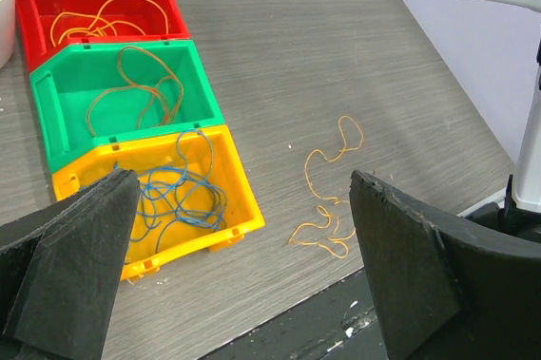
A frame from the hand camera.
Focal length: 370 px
The yellow bin at (140, 156) sideways from the fingers: how far?
(A) 10.7 cm to the right
(B) 10.7 cm to the left
B
Is the yellow bin at (140, 156) beyond where the jaws end up after a 6 cm advance along their pointing direction?
(A) Yes
(B) No
A
